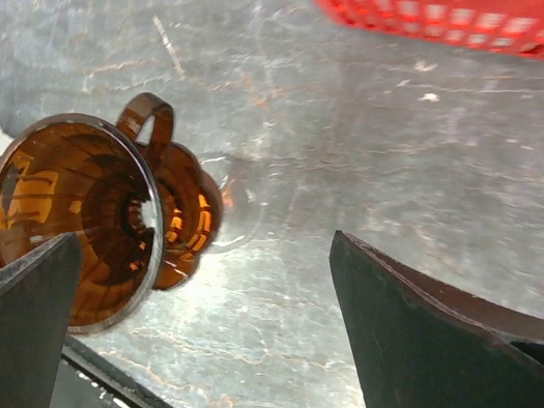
Q1. In three-dimensional space, how far apart are the spot at x=3, y=120 and the spot at x=488, y=235?
A1. The distance is about 18.9 inches.

Q2. What distance is the spot at x=450, y=86 from the camera at?
A2. About 14.0 inches.

Q3. Give me the range from the camera to the spot at x=77, y=154.
A3. 8.9 inches.

Q4. Measure how far the spot at x=450, y=86 and the spot at x=538, y=111 are from each other.
A4. My estimate is 2.4 inches.

Q5. Could you estimate how far the spot at x=541, y=28 is from the camera?
A5. Looks like 10.2 inches.

Q6. Going by depth from the camera, is the spot at x=436, y=209 the nearer one relative to the spot at x=3, y=120?
A6. yep

